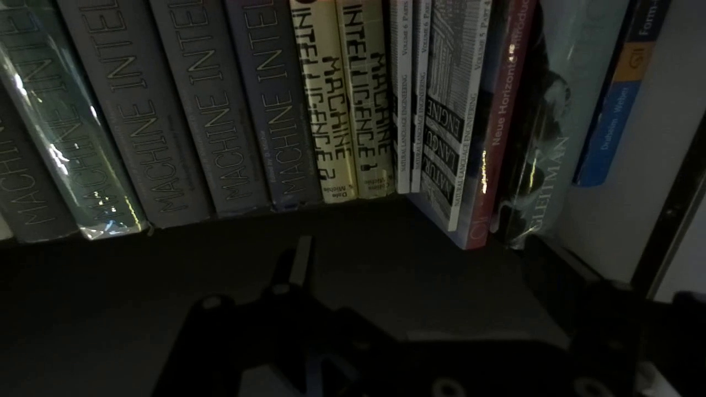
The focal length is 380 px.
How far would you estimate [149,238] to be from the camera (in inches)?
17.29

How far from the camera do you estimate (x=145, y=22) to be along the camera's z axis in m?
0.210

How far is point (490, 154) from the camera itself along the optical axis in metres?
0.241

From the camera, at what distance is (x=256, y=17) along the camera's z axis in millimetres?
222

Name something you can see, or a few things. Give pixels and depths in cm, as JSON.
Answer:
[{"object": "blue-and-orange book", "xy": [613, 122], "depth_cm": 25.8}, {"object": "pale Gleitman volume", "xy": [573, 110], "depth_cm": 21.9}, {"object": "red-spined Neue Horizonte", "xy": [499, 137], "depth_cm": 23.7}]

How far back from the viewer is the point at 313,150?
276 millimetres

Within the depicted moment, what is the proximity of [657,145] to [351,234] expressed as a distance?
0.284 meters

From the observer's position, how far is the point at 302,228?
17.64 inches

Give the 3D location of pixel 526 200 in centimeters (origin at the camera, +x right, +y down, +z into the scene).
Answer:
(11.6, 0.2, 24.6)

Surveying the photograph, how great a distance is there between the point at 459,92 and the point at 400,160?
7.6 centimetres

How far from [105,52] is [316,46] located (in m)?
0.119

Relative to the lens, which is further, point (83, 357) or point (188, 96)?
point (83, 357)

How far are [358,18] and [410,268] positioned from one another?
9.54 inches

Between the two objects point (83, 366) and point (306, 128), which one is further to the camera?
point (83, 366)

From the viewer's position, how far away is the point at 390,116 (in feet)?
0.915

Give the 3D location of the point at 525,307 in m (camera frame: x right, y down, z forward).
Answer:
(0.157, 0.097, 0.335)

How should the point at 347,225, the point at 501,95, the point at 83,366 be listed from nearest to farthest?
the point at 501,95 < the point at 83,366 < the point at 347,225

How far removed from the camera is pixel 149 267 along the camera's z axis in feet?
1.286
